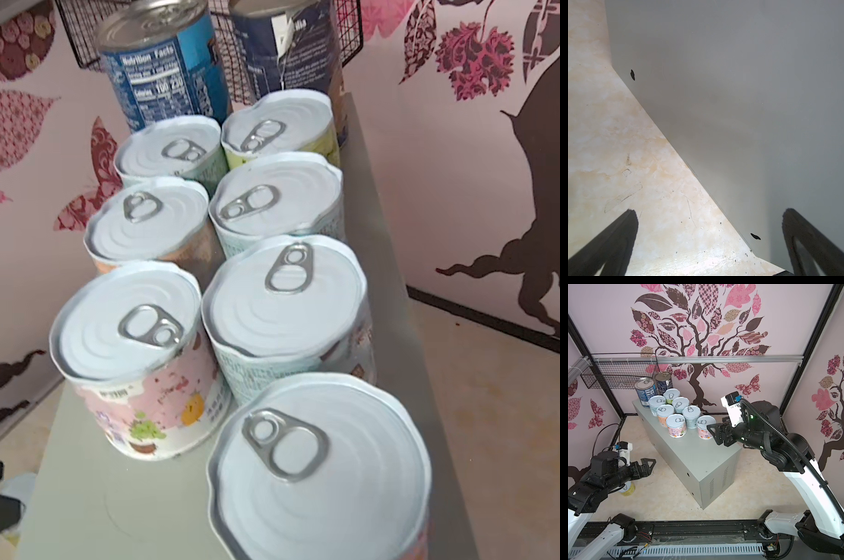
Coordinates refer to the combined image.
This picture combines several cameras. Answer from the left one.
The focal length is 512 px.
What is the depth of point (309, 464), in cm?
17.1
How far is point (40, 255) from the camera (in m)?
0.793
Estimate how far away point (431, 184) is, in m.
0.686
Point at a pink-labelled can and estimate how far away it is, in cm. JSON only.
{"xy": [326, 512], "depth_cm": 16.0}
